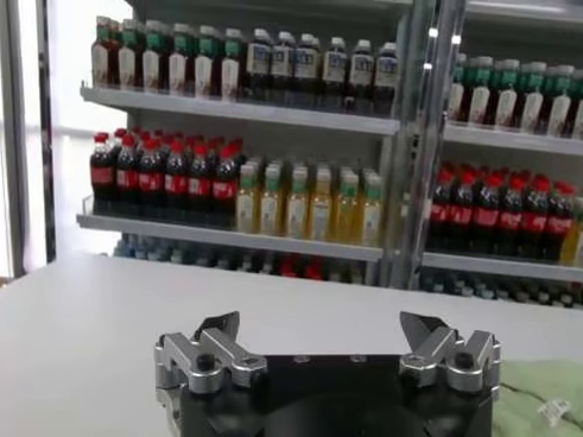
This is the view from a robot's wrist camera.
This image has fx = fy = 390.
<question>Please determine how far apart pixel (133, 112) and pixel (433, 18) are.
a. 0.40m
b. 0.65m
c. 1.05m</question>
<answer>c. 1.05m</answer>
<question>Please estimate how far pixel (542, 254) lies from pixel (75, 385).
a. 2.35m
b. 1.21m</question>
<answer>b. 1.21m</answer>
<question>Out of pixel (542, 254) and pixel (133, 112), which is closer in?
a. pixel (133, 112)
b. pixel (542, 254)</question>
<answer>b. pixel (542, 254)</answer>
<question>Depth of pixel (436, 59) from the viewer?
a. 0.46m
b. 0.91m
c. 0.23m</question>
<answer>b. 0.91m</answer>
